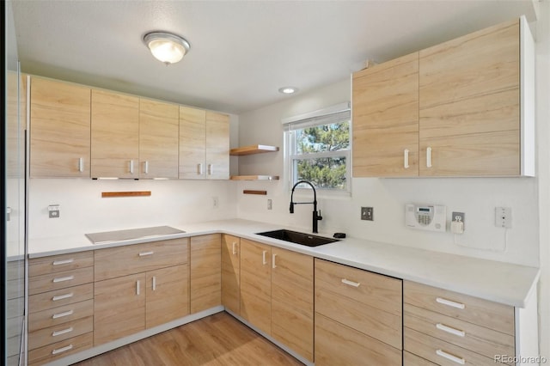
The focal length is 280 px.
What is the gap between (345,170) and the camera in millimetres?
2633

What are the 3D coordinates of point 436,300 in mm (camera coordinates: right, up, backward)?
(813, -589, -1390)

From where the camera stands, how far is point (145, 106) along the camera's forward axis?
2.74 metres

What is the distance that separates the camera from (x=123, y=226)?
2.88 m

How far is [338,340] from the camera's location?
183 cm

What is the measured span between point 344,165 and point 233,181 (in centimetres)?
171

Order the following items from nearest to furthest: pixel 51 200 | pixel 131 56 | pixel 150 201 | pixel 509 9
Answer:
pixel 509 9 < pixel 131 56 < pixel 51 200 < pixel 150 201

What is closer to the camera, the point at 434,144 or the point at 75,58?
the point at 434,144

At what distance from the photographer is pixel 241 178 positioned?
3.31 meters

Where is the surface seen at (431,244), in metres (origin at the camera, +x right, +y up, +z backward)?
(1.12, -0.44, -1.97)

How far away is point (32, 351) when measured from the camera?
193cm

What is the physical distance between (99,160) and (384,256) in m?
2.48

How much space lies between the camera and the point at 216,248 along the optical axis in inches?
114

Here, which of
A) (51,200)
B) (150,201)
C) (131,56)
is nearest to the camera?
(131,56)

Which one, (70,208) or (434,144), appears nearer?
(434,144)

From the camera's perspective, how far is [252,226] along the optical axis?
3125 mm

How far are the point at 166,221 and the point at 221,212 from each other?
0.74 m

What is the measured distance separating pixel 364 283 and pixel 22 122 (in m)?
2.04

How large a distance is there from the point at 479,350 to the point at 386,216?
43.2 inches

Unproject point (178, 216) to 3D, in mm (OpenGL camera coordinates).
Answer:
(-1143, -401, -3273)

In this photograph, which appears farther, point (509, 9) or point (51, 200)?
point (51, 200)

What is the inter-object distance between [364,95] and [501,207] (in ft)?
3.65

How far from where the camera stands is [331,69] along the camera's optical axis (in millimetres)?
2320
